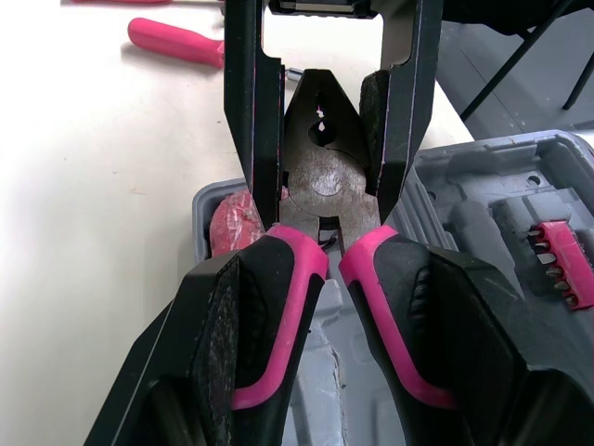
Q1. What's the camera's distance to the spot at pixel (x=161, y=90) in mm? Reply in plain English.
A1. The photo places the spot at pixel (x=161, y=90) at a depth of 270 millimetres.

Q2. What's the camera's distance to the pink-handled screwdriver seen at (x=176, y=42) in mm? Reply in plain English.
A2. The photo places the pink-handled screwdriver seen at (x=176, y=42) at a depth of 277 millimetres.

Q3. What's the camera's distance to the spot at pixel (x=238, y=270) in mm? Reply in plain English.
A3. The photo places the spot at pixel (x=238, y=270) at a depth of 78 millimetres.

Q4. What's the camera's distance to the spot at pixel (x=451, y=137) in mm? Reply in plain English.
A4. The photo places the spot at pixel (x=451, y=137) at a depth of 243 millimetres.

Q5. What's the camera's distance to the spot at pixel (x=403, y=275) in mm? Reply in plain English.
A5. The photo places the spot at pixel (x=403, y=275) at a depth of 76 millimetres.

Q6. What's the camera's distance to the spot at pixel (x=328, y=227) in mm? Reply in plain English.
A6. The photo places the spot at pixel (x=328, y=227) at a depth of 96 millimetres.

